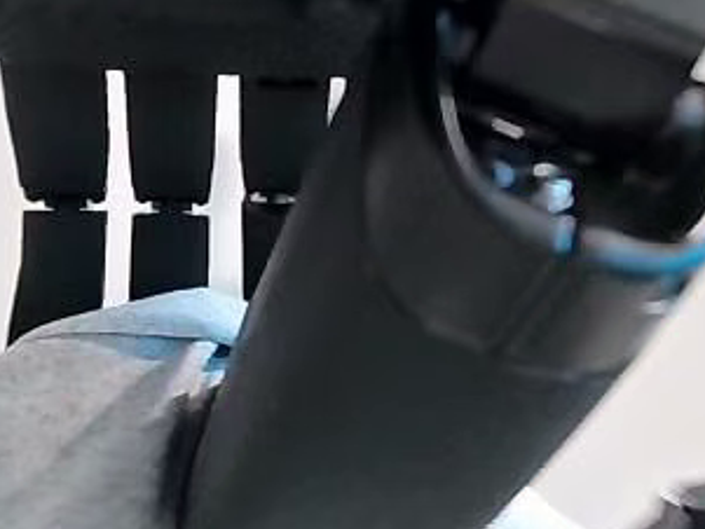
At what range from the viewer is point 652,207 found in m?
0.060

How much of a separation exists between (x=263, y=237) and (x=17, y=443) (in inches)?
2.34

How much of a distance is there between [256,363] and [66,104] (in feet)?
0.233

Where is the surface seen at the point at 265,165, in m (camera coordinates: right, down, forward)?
(-0.016, -0.018, 0.130)

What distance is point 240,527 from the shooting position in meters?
0.084

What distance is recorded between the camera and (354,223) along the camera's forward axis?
6.0cm

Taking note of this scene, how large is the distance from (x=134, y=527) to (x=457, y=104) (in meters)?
0.071

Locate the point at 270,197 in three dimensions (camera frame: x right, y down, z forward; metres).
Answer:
(-0.016, -0.013, 0.135)

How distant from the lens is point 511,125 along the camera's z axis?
0.059 metres

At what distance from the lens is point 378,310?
0.061m

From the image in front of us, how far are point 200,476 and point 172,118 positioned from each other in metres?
0.070

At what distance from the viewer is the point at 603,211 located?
60 millimetres

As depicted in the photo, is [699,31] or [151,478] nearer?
[699,31]

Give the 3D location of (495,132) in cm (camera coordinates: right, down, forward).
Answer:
(1.1, -1.0, 5.8)

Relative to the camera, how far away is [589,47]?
0.183 feet

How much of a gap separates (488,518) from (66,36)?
0.066 m

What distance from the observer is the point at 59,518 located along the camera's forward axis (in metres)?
0.089

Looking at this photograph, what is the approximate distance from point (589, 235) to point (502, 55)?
0.048 ft

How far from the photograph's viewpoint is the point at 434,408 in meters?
0.066

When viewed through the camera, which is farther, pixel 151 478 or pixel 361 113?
pixel 151 478

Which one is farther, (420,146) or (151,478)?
(151,478)
